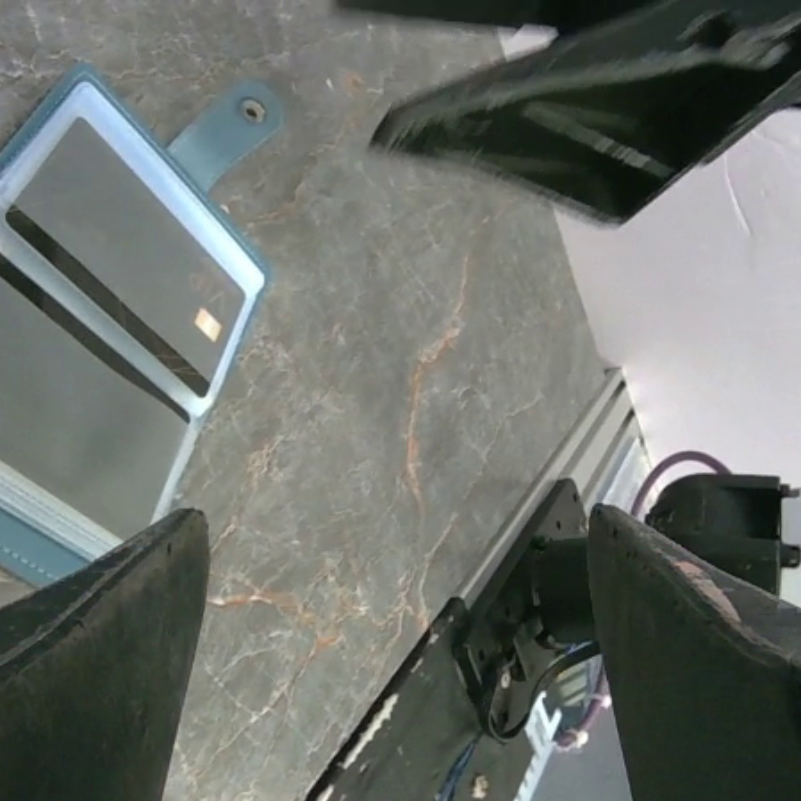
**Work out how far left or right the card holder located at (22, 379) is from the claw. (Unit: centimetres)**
Left 10.3cm

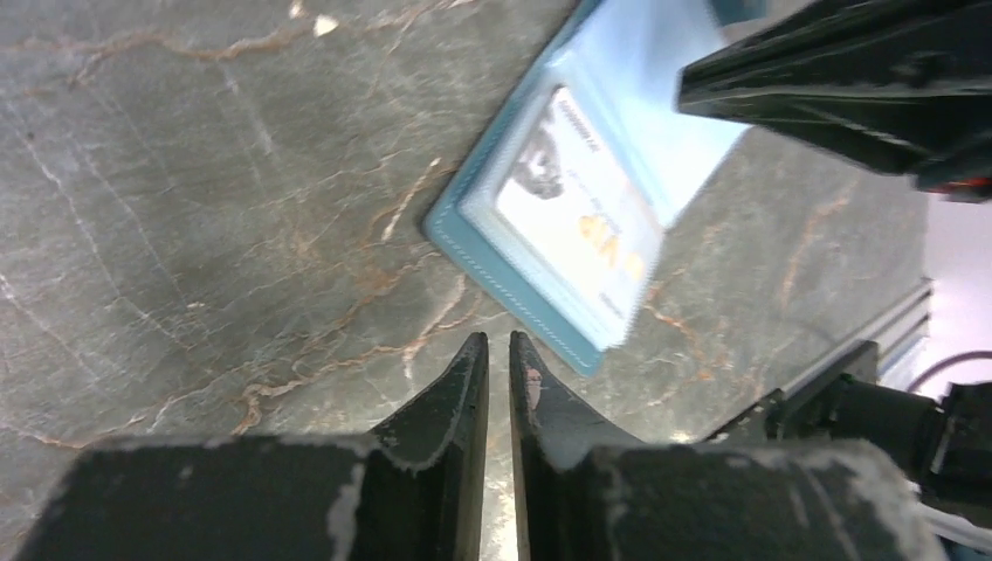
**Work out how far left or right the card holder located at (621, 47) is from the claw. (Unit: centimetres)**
Right 4.8cm

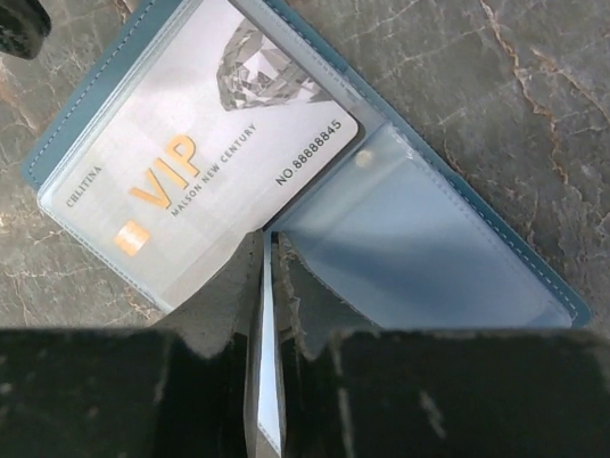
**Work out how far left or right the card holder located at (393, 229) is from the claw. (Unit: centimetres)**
Right 3.7cm

